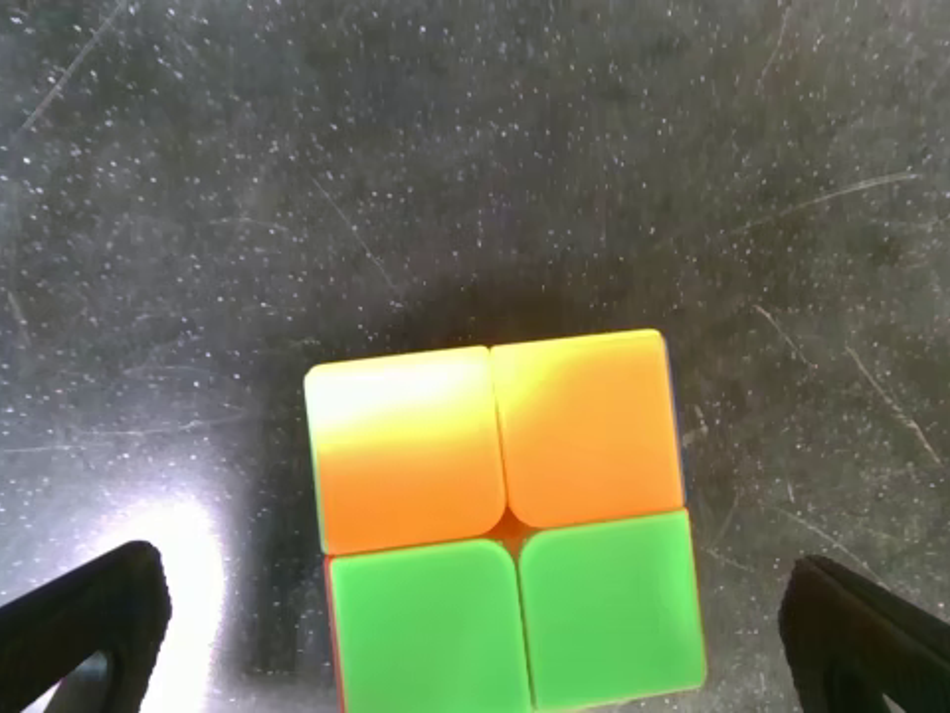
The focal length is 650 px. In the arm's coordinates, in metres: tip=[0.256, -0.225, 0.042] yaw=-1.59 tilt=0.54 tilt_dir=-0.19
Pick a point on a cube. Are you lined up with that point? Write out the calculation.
Cube: pixel (604, 573)
Going straight down, the gripper lands at: (477, 560)
Error right in the picture ≈ 0.020 m
Error up in the picture ≈ -0.002 m
Picture right, in the arm's axes = (cos(yaw), sin(yaw)) = (cos(-1.59), sin(-1.59)) = (-0.019, -1.000)
Picture up, in the arm's axes = (-sin(yaw), cos(yaw)) = (1.000, -0.019)
Move = error right * picture right + error up * picture up = 0.020 * (-0.019, -1.000) + (-0.002) * (1.000, -0.019) = (-0.002, -0.020) m
Target = tip + move = (0.256, -0.225) + (-0.002, -0.020) = (0.254, -0.245) m
Distance to move = sqrt((-0.002)^2 + (-0.020)^2) = 0.02010 m
Lined up (within 0.02 m)? 0.02010 >= 0.02, so no
